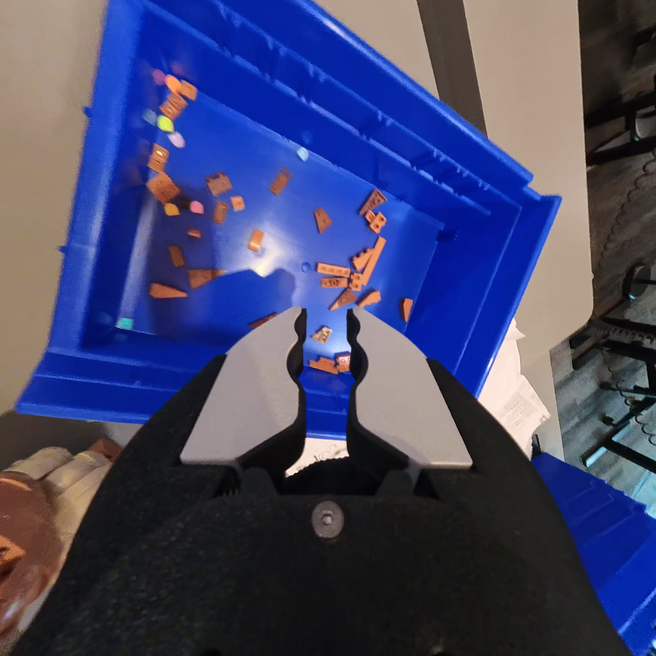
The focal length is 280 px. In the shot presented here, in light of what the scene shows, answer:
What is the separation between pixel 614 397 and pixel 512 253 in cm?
284.6

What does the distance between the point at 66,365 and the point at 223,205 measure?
14.8 cm

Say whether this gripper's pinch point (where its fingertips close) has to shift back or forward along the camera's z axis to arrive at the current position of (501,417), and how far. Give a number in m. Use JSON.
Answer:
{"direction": "forward", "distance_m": 0.232}

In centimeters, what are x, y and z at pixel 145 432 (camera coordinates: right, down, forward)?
(-4.5, 2.6, 6.8)

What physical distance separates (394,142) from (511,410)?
36.9cm

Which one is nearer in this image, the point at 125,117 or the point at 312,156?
the point at 125,117

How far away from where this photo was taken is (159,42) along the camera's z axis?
16.5 cm

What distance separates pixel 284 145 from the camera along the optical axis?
221 millimetres

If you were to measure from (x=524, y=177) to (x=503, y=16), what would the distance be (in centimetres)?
20.4

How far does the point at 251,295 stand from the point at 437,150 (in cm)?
17.7

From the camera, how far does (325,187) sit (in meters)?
0.24

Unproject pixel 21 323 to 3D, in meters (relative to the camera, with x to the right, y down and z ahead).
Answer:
(-0.218, -0.003, 0.196)

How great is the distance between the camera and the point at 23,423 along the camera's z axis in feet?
0.69

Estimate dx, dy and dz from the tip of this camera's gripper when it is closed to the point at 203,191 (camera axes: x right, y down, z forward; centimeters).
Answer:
(-9.5, -9.6, 6.6)

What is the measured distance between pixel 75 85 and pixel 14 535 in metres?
0.26

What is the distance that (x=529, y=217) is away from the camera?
0.22 m

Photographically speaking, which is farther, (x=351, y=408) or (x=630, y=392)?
(x=630, y=392)

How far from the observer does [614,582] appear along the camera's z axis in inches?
15.13

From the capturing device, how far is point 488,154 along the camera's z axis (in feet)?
0.58

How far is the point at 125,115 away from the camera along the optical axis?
0.15 meters

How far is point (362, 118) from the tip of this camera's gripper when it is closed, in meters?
0.13

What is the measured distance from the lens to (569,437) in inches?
79.85

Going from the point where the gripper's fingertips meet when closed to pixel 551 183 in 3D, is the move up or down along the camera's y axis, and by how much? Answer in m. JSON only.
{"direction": "up", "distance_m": 0.165}

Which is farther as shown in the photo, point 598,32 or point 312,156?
point 598,32

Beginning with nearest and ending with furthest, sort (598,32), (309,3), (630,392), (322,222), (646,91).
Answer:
1. (309,3)
2. (322,222)
3. (598,32)
4. (646,91)
5. (630,392)

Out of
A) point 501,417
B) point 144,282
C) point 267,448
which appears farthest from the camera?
point 501,417

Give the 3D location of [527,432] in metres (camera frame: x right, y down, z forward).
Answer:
(0.269, 0.141, 0.372)
